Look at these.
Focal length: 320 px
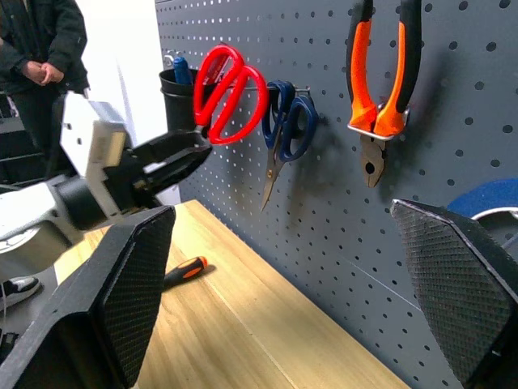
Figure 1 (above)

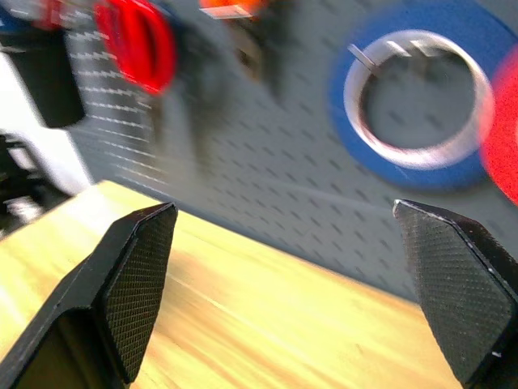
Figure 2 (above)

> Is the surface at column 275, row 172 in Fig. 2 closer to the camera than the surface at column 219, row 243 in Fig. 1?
yep
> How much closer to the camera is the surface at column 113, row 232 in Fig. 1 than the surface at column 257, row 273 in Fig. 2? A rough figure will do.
30 cm
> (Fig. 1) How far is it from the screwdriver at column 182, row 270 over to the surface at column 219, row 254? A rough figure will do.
8 cm
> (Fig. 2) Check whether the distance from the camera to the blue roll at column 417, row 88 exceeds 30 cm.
nope
